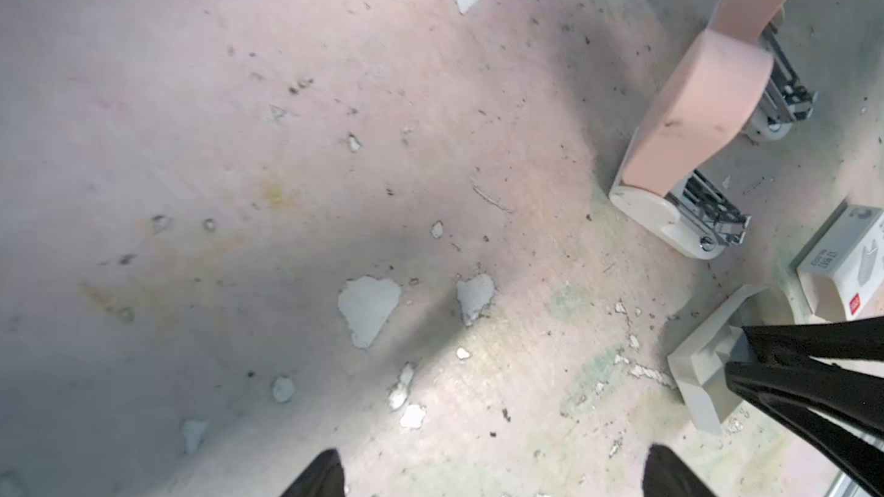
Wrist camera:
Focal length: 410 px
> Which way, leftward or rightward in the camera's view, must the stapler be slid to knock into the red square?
rightward
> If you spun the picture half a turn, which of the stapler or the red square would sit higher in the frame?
the red square
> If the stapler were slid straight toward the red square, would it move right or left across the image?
right
